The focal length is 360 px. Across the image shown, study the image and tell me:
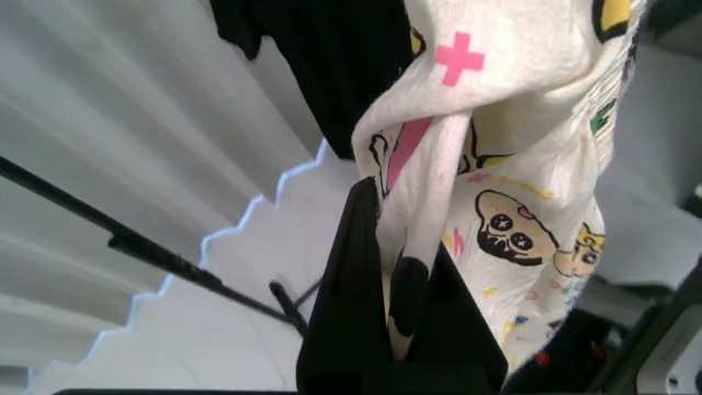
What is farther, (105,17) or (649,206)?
(649,206)

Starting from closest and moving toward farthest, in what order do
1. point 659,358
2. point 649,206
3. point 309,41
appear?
point 659,358 → point 309,41 → point 649,206

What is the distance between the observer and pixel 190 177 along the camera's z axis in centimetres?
125.0

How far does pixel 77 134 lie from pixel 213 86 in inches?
15.23

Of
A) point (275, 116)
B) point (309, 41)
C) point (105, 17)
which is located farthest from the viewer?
point (275, 116)

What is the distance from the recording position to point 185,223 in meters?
1.369

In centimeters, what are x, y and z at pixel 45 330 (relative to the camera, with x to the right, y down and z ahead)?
(-102.7, 44.8, 120.4)

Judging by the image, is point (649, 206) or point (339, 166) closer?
point (649, 206)

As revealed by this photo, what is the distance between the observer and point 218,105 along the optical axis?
45.35 inches

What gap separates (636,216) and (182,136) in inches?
54.55

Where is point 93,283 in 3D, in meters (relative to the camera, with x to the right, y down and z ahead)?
(-0.884, 0.295, 1.234)

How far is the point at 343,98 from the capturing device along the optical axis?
0.806 meters

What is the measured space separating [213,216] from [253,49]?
83.2 centimetres

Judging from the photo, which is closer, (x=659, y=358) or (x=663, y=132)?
(x=659, y=358)

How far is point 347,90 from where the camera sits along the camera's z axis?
78.1cm

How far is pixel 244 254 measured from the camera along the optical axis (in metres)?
1.407

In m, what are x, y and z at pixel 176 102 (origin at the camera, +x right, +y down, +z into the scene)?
(-0.512, -0.287, 1.061)

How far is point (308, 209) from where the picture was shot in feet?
4.695

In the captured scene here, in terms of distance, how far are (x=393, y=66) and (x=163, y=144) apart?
0.797 m

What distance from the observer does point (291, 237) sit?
1.390m

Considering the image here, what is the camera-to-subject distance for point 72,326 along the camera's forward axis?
125.4 centimetres

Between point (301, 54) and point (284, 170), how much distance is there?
802 millimetres

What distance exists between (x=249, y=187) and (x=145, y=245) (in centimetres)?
79.6
